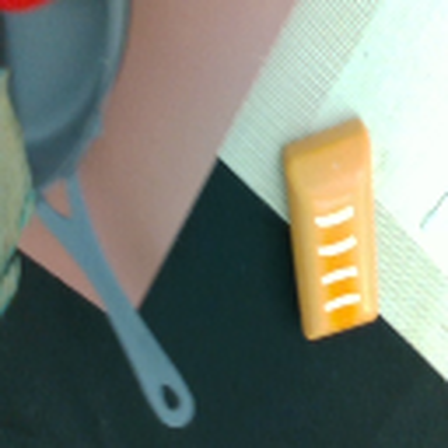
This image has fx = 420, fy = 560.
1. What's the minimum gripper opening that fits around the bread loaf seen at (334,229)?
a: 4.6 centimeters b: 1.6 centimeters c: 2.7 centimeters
a
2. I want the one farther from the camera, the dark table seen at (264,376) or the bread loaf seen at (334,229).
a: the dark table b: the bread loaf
a
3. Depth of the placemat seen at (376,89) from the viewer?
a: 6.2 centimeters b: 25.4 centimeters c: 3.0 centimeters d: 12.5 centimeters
b
